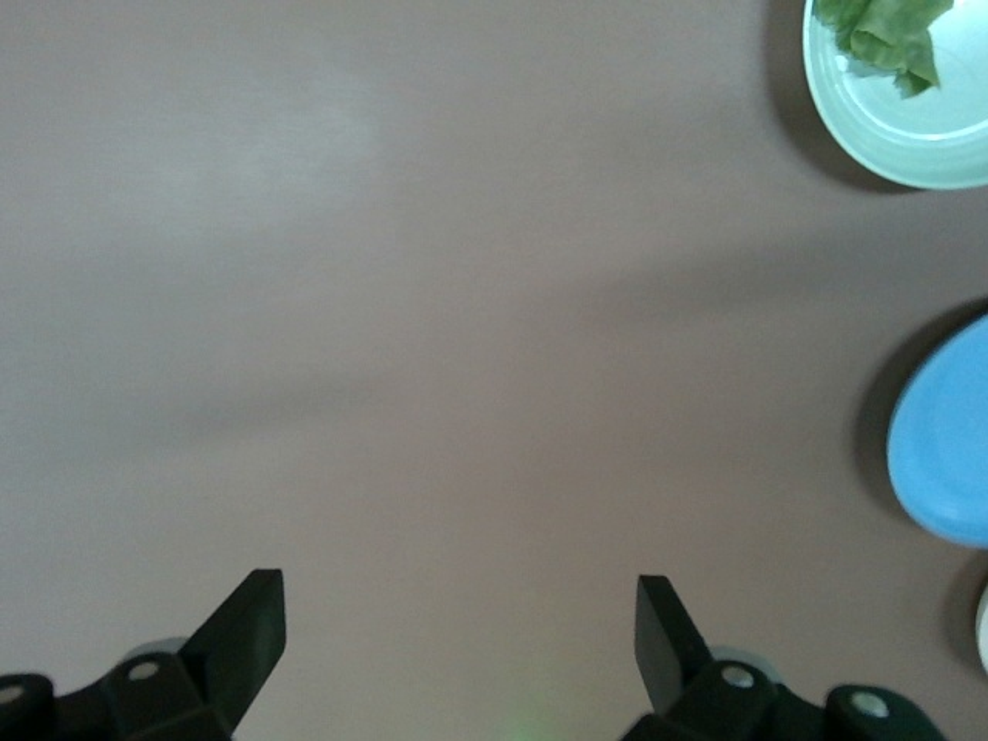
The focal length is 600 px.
To make the centring error on the green lettuce worse, should the camera be rotated right or left? left
Right or left: which direction should I push the green lettuce to close its gap with the photo's centre line? left
